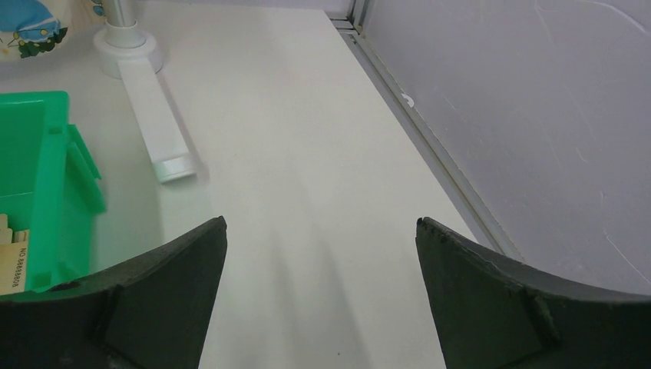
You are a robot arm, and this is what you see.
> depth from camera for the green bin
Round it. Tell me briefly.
Somewhere near 6 inches.
